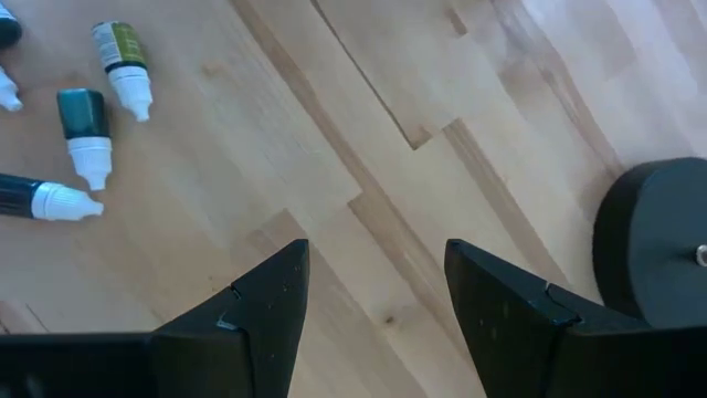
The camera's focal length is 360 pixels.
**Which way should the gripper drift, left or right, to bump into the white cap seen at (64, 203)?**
Left.

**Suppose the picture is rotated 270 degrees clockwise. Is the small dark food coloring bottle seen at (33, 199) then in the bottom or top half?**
Bottom.

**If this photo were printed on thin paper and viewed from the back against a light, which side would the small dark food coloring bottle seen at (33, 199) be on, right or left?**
Right.

